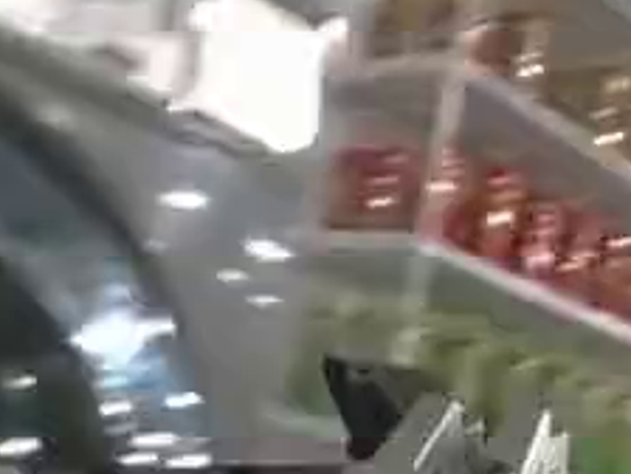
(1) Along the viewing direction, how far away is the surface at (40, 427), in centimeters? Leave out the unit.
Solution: 56.5
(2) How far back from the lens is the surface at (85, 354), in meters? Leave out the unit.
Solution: 0.563
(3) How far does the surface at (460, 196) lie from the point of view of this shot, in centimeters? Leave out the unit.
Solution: 192.5
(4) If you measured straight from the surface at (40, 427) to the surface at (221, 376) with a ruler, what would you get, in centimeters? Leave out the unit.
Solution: 12.3
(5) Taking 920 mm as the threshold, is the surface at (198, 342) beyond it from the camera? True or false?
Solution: False.
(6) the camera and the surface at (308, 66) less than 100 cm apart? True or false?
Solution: True.
